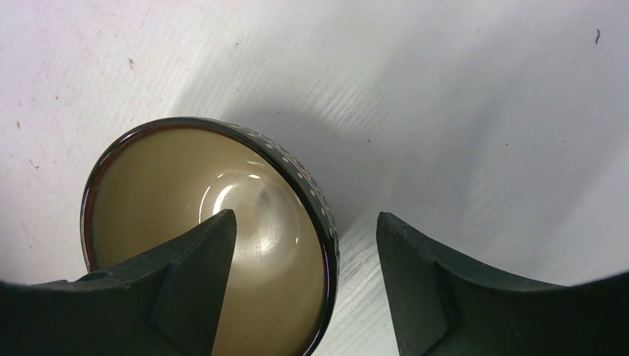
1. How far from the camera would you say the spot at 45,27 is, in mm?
The depth is 194 mm.
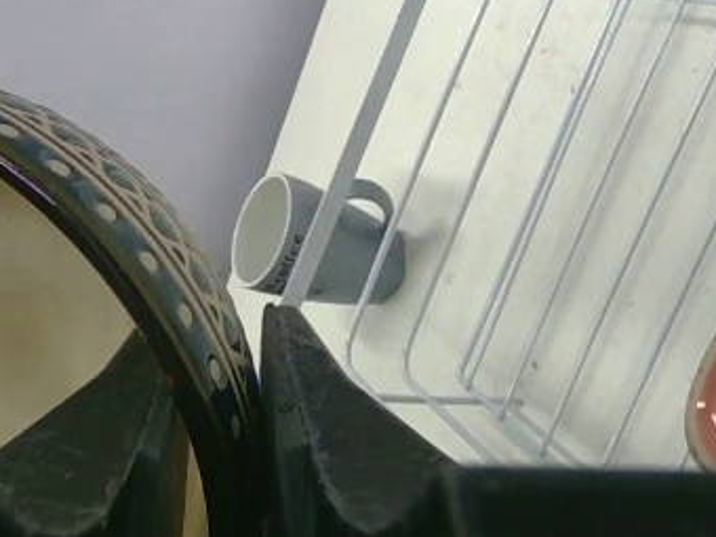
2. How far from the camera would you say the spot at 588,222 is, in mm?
The depth is 435 mm.
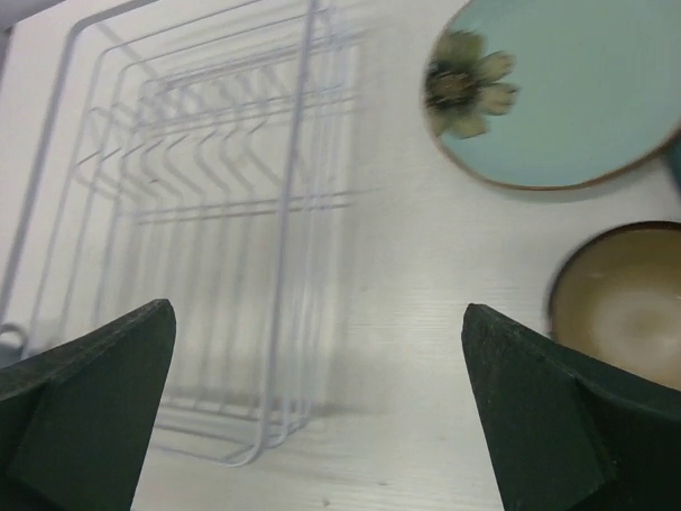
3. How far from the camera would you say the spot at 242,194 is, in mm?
The depth is 493 mm.
